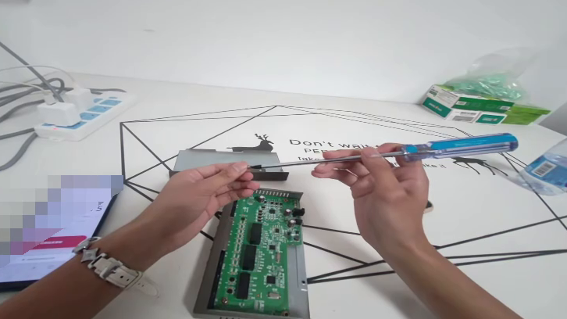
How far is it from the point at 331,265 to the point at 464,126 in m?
0.731

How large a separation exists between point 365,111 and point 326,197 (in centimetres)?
47.9

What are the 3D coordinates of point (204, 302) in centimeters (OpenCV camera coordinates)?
(-6.7, 15.7, 22.4)

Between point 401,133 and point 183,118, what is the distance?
1.760 ft

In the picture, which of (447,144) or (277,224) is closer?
(447,144)

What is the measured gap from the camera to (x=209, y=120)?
53.0cm

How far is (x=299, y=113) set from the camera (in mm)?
639

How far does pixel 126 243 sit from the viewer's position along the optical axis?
196 mm

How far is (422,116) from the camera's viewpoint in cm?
77.5

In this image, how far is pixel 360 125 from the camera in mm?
650

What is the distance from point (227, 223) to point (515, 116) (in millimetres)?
963

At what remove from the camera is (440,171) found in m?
0.524

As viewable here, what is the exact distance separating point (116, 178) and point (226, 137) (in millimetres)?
217

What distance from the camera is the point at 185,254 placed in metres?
0.276

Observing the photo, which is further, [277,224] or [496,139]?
[277,224]

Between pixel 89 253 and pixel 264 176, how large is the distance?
0.240 metres

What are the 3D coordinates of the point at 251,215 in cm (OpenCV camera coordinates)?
(-4.2, 9.3, 32.9)

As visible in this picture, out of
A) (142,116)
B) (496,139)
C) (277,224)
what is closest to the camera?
(496,139)

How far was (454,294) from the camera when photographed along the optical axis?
0.221 m

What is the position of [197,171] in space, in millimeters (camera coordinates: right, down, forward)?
(-97, 17, 274)

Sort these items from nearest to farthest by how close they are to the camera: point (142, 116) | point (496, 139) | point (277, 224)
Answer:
point (496, 139), point (277, 224), point (142, 116)

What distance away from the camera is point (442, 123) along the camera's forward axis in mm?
757
